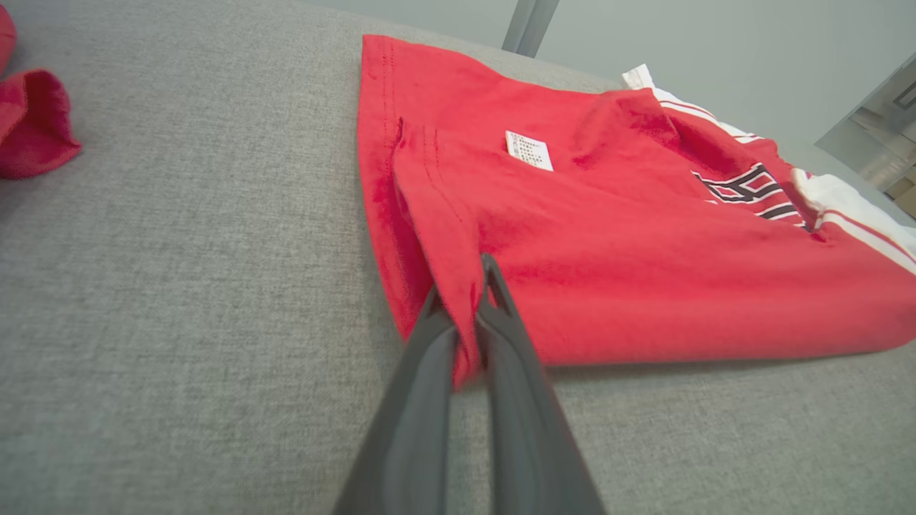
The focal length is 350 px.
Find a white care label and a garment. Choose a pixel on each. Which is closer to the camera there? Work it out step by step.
White care label: pixel (526, 149), depth ≈ 19.8 cm
Garment: pixel (685, 252), depth ≈ 17.0 cm
Compare the depths: 17.0 < 19.8
Closer to the camera: garment
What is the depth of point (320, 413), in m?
0.097
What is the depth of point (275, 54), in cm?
20.0
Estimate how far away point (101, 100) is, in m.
0.143
